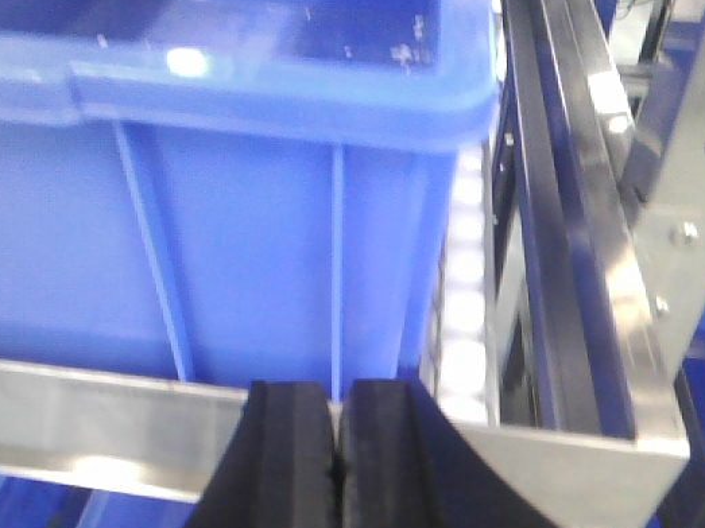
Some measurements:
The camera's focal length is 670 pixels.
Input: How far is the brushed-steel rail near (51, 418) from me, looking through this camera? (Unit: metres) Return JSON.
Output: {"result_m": 0.307}
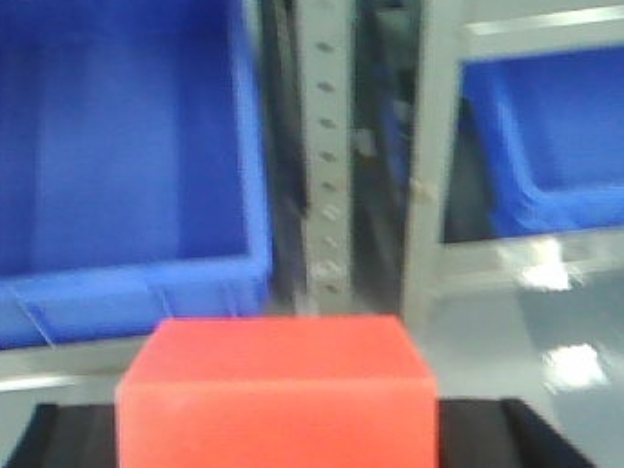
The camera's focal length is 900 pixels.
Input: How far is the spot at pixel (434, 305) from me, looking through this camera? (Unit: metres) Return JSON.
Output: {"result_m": 1.280}
